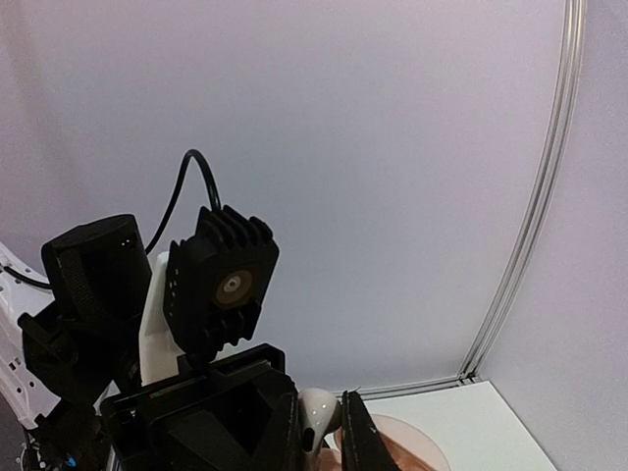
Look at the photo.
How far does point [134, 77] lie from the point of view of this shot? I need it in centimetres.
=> 36.0
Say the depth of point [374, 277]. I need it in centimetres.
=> 55.6
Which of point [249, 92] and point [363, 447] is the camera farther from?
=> point [249, 92]
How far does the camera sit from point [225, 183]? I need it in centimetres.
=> 44.3
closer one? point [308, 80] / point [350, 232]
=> point [308, 80]
